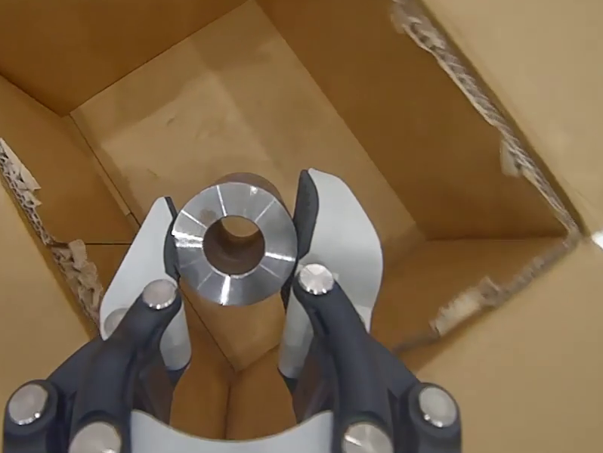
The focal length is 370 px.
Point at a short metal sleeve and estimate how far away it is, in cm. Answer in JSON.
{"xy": [199, 231], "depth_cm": 11.7}
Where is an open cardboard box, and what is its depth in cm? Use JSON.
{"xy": [350, 87], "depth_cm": 30.8}
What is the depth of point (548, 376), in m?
0.167
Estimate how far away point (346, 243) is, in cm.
10.5
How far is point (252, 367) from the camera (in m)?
0.321
